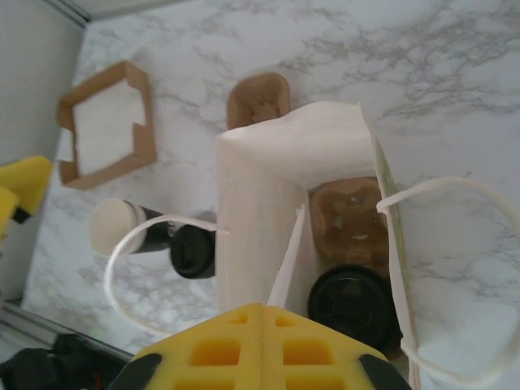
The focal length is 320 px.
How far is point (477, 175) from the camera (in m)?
0.395
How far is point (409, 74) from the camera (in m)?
0.450
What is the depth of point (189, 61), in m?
0.631
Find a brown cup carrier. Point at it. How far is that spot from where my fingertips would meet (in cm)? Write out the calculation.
Where the fingertips would meet: pixel (261, 321), depth ≈ 9.3 cm
Brown cup carrier: pixel (258, 99), depth ≈ 52.5 cm
Ahead = object depth - fingertip depth = 52.5 - 9.3 = 43.2 cm
Right of the fingertips ≈ -0.2 cm
Down from the fingertips ≈ -19.7 cm
Distance = √(ahead² + right² + down²) = √(43.2² + (-0.2)² + (-19.7)²) = 47.5 cm
